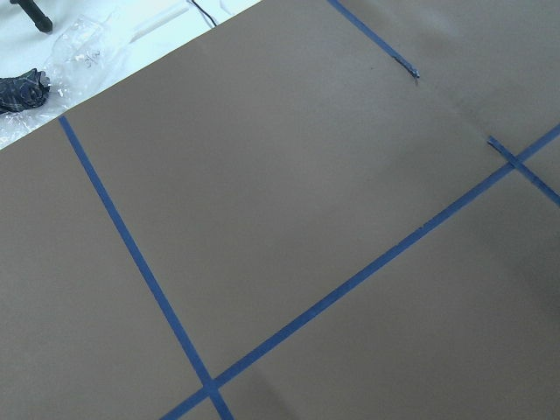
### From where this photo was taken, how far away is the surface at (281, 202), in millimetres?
456 mm

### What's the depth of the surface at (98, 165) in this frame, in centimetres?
49.7 cm

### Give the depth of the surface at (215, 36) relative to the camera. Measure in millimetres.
564 mm

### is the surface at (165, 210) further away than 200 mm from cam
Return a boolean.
True

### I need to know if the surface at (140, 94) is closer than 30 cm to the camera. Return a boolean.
False

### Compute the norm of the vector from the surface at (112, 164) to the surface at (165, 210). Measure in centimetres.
9.8 cm

